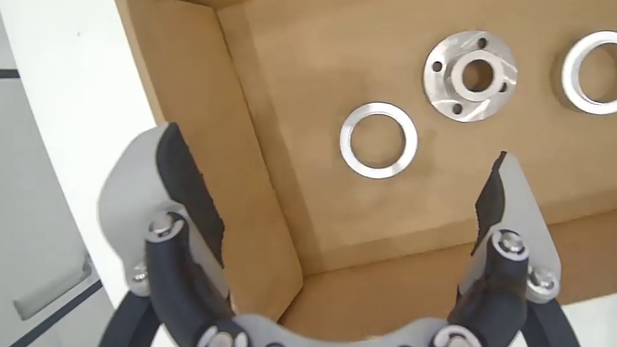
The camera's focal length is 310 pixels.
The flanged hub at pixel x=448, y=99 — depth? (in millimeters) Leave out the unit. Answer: 195
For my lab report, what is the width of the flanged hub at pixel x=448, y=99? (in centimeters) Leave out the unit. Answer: 5.6
